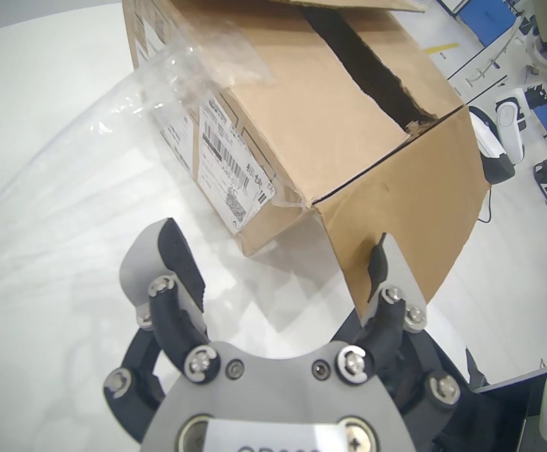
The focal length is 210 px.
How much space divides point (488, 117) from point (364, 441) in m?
2.626

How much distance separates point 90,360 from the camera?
6.56 inches

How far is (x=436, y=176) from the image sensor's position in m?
0.173

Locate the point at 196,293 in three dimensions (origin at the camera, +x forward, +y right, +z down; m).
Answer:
(0.098, -0.040, 0.033)

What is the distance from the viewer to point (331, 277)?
277 millimetres

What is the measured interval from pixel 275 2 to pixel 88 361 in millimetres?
336

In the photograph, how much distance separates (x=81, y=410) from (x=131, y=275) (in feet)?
0.612

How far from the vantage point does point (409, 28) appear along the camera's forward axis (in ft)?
7.913

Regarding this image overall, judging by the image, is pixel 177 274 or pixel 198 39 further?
pixel 198 39

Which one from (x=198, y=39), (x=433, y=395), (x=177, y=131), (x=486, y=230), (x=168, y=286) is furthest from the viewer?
(x=486, y=230)

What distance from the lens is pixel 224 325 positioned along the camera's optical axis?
21.5cm

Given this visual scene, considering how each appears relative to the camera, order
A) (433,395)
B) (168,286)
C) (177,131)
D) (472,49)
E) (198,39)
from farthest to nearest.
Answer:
1. (472,49)
2. (177,131)
3. (198,39)
4. (168,286)
5. (433,395)

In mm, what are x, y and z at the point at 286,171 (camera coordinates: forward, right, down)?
(103, 4, -27)

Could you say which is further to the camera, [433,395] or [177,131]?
[177,131]

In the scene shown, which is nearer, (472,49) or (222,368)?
(222,368)

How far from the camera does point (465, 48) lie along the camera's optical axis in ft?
10.111

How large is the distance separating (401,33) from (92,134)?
39.1cm

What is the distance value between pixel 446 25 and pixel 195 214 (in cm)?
555.3

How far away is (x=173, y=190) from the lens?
0.777ft

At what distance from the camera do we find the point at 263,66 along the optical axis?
0.396ft

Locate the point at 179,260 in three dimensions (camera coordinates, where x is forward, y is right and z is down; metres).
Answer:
(0.096, -0.047, 0.016)

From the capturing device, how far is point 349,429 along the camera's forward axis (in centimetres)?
4.6

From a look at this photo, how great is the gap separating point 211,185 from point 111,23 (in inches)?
12.44
